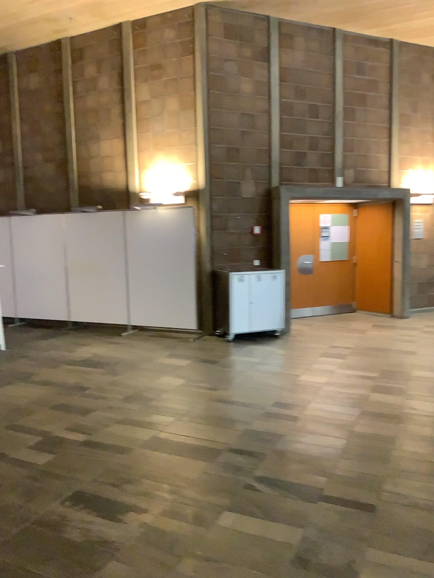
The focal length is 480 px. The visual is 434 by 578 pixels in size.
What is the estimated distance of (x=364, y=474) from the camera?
300 centimetres

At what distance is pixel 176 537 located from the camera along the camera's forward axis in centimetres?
241

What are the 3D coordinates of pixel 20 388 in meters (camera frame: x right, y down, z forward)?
(-2.00, 1.02, 4.90)

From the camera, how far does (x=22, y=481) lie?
9.91 ft

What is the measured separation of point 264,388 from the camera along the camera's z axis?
4719 mm

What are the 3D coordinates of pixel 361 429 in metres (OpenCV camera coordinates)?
(1.10, 1.08, 3.68)

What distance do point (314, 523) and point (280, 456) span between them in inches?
30.7

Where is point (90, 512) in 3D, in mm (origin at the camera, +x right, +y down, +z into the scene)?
(-699, 1236, 2650)

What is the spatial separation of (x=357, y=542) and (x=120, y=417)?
7.40ft

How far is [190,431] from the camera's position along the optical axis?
3721 mm

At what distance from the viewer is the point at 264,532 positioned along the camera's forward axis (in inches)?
96.0

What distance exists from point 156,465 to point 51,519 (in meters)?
0.76

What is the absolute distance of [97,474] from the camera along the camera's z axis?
308cm

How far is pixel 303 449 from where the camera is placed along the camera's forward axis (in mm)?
3369

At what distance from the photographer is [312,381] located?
4.88m
